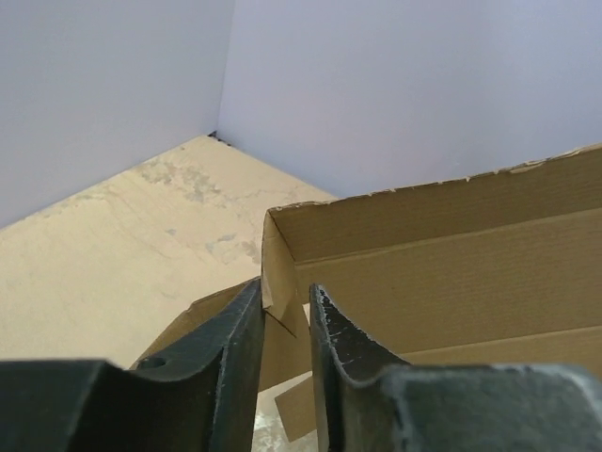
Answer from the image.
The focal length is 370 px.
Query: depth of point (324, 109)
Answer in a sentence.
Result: The distance from the camera to point (324, 109) comes out to 0.821 m.
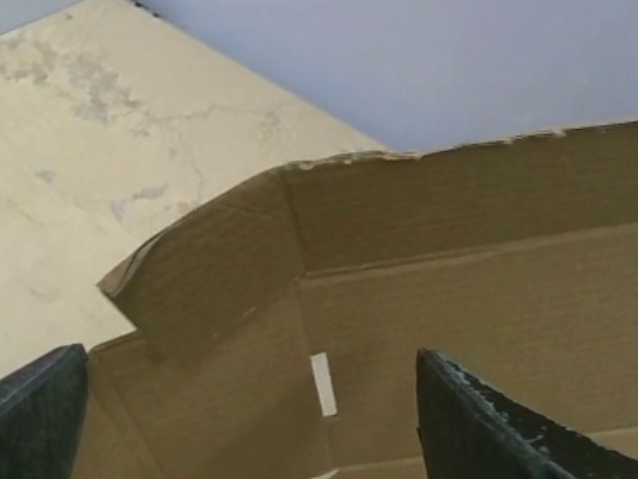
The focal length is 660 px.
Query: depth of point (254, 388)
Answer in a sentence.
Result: The distance from the camera to point (254, 388) comes out to 0.175 m.
